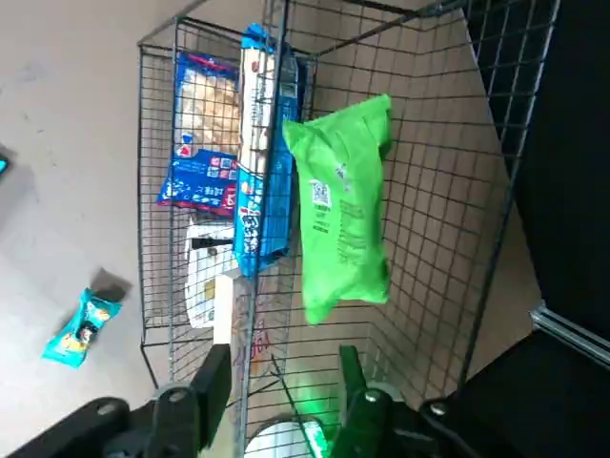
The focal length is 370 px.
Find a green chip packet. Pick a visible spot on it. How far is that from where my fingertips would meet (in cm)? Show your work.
Where the fingertips would meet: pixel (286, 360), depth ~ 15.6 cm
Green chip packet: pixel (339, 148), depth ~ 18.1 cm
Forward = object depth - fingertip depth = 18.1 - 15.6 = 2.5 cm
Right of the fingertips ~ 2.5 cm
Down from the fingertips ~ -9.5 cm
Distance = sqrt(forward**2 + right**2 + down**2) = sqrt(2.5**2 + 2.5**2 + (-9.5)**2) = 10.1 cm
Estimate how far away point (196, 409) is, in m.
0.102
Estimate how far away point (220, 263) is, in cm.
52.7
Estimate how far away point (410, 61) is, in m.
0.599
